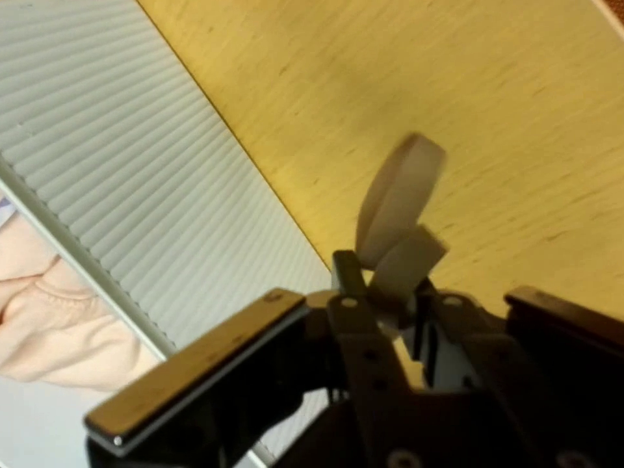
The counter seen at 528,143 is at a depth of 0.264 metres.
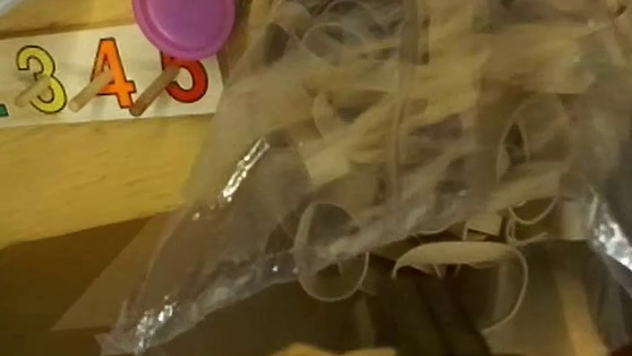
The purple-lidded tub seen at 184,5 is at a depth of 0.392 metres.
